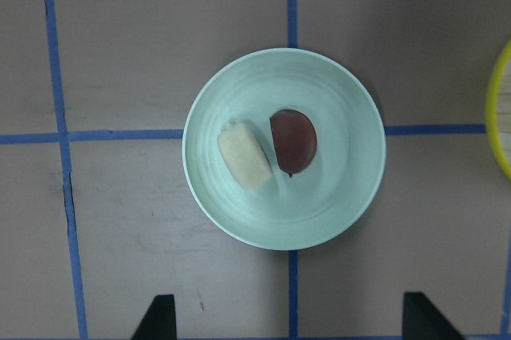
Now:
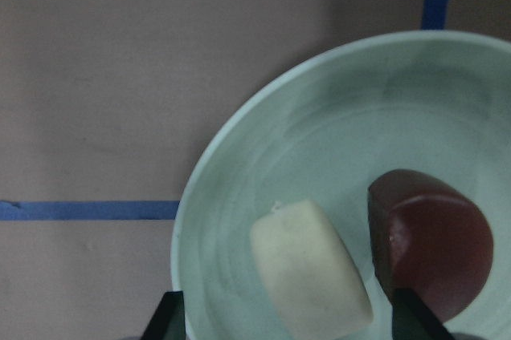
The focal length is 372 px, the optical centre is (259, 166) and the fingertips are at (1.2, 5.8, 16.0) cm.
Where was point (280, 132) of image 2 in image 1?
[230, 94]
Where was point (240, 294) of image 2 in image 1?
[214, 175]
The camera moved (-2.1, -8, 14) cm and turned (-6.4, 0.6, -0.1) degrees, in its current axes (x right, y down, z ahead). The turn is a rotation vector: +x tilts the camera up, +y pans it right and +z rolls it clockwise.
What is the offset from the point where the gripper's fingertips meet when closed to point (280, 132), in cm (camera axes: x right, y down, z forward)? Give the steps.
In image 1: (230, 94)
Lens distortion: small
With the camera's turn undone = (230, 94) rotated by (6.4, -0.6, 0.1) degrees = (225, 50)
Disparity in y = 50 - 132 = -82 px
Pixels from centre = 50 - 166 = -116 px
Depth = (focal length * move down - pixels from centre * move ahead) / disparity = (372 * (-8) - (-116) * 14) / (-82) = (-2976 - (-1624)) / (-82) = -1352 / (-82) = 16.5 cm
Right of the camera = (x - centre x) * depth / focal length = (280 - 259) * 16.5 / 372 = 0.9 cm
Down from the camera = (y - centre y) * depth / focal length = (132 - 166) * 16.5 / 372 = -1.5 cm
Offset = (right, down, depth) - fingertips = (0.9, -1.5, 16.5) - (1.2, 5.8, 16.0) = (-0.3, -7.3, 0.5) cm
Between the fingers? no
